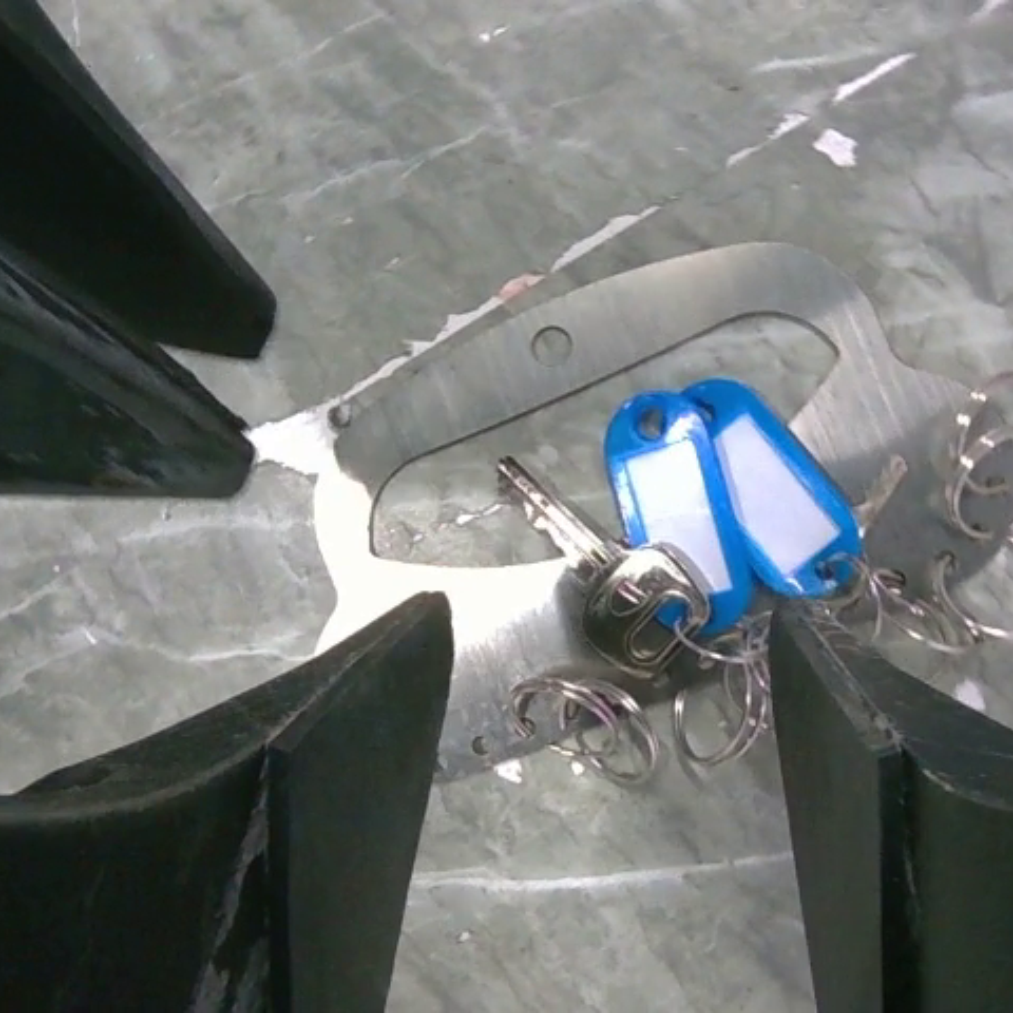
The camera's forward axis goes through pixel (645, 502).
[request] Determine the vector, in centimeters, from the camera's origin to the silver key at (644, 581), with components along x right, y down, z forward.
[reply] [0.0, 1.6, 18.2]
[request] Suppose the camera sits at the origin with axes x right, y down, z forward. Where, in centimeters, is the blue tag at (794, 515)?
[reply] [2.9, 0.3, 17.6]
